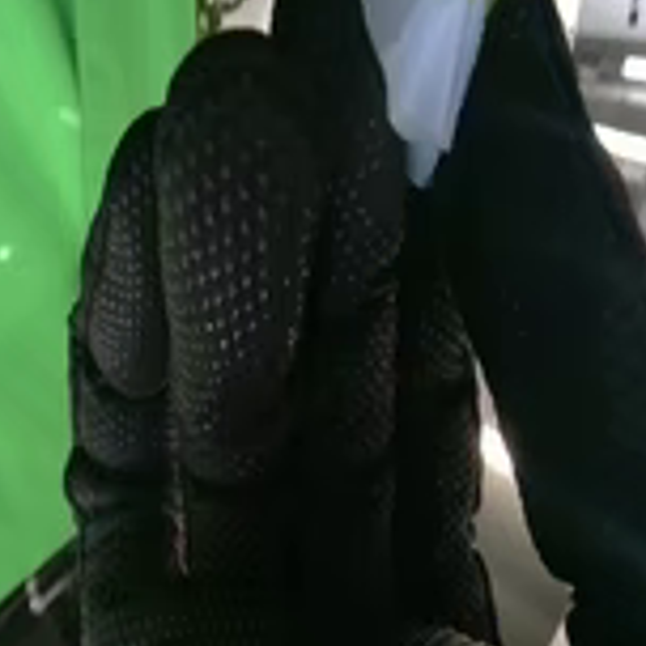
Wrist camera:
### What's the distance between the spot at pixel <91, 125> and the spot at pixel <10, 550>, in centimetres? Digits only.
66.4

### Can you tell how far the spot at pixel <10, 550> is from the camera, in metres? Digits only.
1.147

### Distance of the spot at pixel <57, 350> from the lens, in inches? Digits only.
47.5

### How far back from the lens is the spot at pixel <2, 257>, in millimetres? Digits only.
1062

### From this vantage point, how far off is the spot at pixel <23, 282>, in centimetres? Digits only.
111.3

